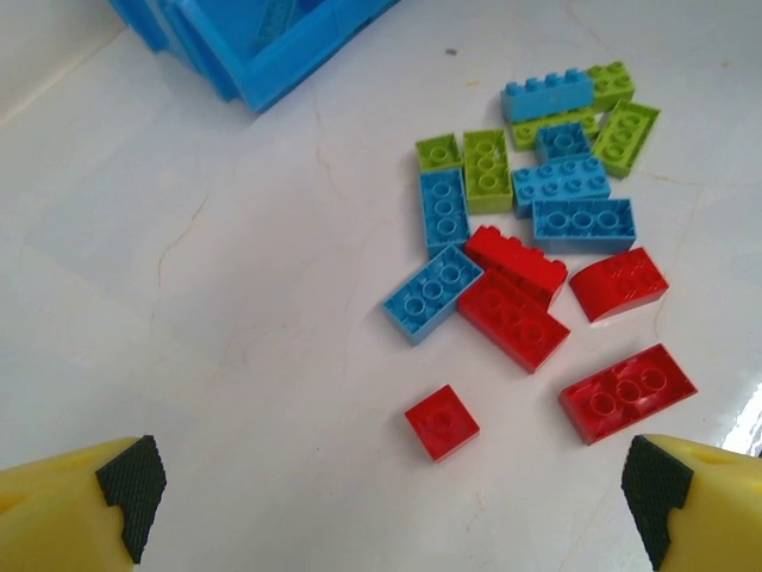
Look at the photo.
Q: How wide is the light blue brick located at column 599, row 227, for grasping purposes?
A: 3.6 centimetres
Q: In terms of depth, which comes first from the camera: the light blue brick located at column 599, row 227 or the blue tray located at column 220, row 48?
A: the light blue brick
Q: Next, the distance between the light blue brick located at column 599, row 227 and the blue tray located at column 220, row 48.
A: 31.5 centimetres
